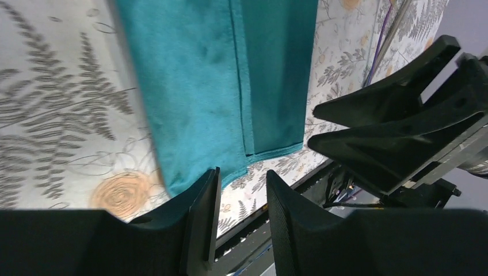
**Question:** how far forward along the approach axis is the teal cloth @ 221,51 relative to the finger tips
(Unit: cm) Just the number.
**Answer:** 7.4

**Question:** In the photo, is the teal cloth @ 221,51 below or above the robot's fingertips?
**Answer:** above

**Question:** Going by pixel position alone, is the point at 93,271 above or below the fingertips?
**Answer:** below

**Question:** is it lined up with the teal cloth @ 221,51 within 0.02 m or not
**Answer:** no

